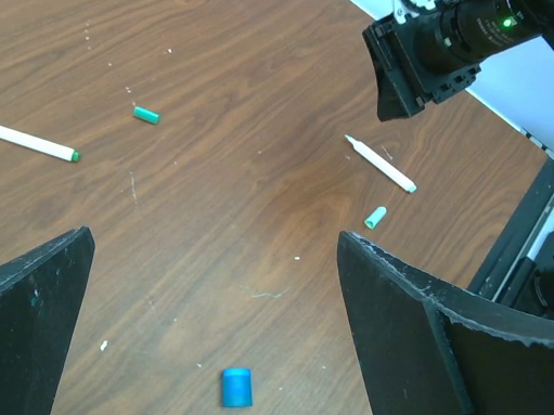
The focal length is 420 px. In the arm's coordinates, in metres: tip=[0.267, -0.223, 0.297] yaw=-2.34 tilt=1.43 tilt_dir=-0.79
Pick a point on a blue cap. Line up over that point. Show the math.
Blue cap: at (237, 396)
Going straight down, the gripper lands at: (168, 369)
Gap right in the picture: about 0.062 m
Gap up in the picture: about -0.021 m
Picture right, in the arm's axes = (cos(yaw), sin(yaw)) = (cos(-2.34), sin(-2.34)) = (-0.696, -0.718)
Picture up, in the arm's axes = (-sin(yaw), cos(yaw)) = (0.718, -0.696)
Move = gap right * picture right + gap up * picture up = 0.062 * (-0.696, -0.718) + (-0.021) * (0.718, -0.696) = (-0.058, -0.030) m
New position = tip + move = (0.267, -0.223) + (-0.058, -0.030) = (0.209, -0.253) m
Distance to move = sqrt((-0.058)^2 + (-0.030)^2) = 0.065 m
Already lined up (within 0.02 m)? 0.065 >= 0.02, so no
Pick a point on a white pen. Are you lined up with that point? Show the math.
White pen: at (385, 167)
Going straight down, the gripper lands at: (168, 369)
Gap right in the picture: about 0.258 m
Gap up in the picture: about 0.247 m
Picture right, in the arm's axes = (cos(yaw), sin(yaw)) = (cos(-2.34), sin(-2.34)) = (-0.696, -0.718)
Picture up, in the arm's axes = (-sin(yaw), cos(yaw)) = (0.718, -0.696)
Move = gap right * picture right + gap up * picture up = 0.258 * (-0.696, -0.718) + 0.247 * (0.718, -0.696) = (-0.002, -0.357) m
New position = tip + move = (0.267, -0.223) + (-0.002, -0.357) = (0.265, -0.580) m
Distance to move = sqrt((-0.002)^2 + (-0.357)^2) = 0.357 m
Lined up (within 0.02 m)? 0.357 >= 0.02, so no
